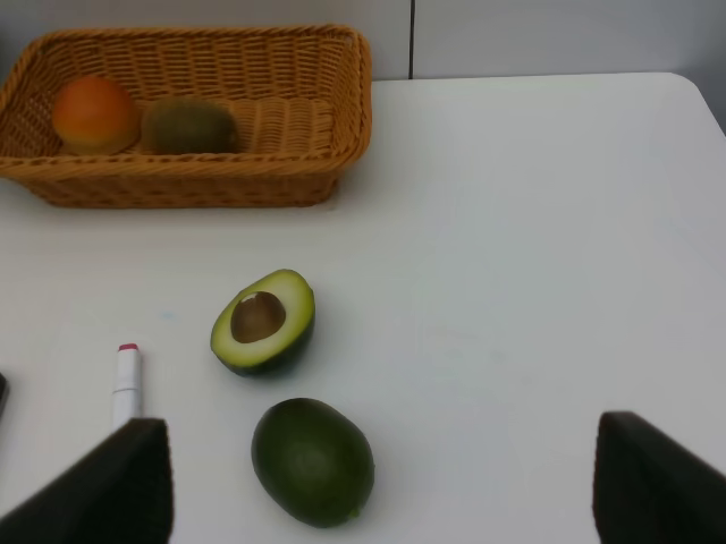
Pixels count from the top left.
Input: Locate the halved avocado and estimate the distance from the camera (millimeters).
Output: x=263, y=321, 431 millimeters
